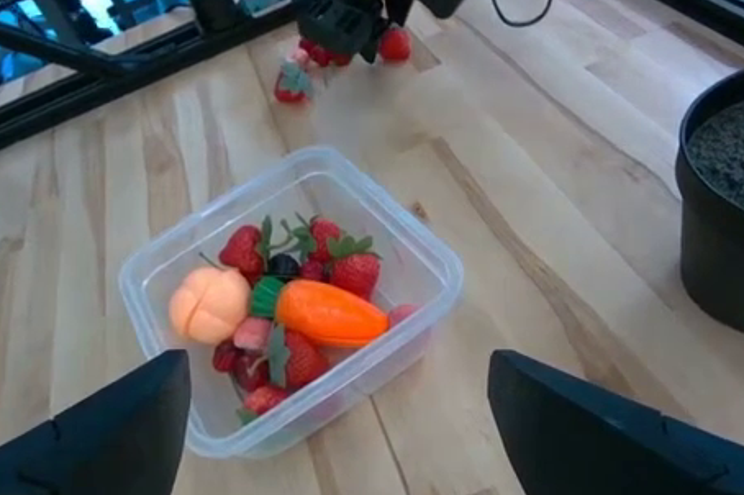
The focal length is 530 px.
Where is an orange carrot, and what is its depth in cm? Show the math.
Location: (331, 313)
Edge pixels: (308, 337), (330, 286)
Size in the image = √((330 - 308)² + (337 - 286)²) = 56 px
Actual size ≈ 3.4 cm
Depth = focal length · actual size / size in the image = 530 · 3.4 / 56 = 32.2 cm
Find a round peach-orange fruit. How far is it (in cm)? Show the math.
Location: (207, 300)
Edge pixels: (170, 303), (248, 309)
Size in the image = √((248 - 170)² + (309 - 303)²) = 78 px
Actual size ≈ 5.2 cm
Depth = focal length · actual size / size in the image = 530 · 5.2 / 78 = 35.3 cm
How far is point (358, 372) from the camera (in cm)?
25.9
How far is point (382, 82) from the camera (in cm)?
50.9
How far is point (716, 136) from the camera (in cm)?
25.7
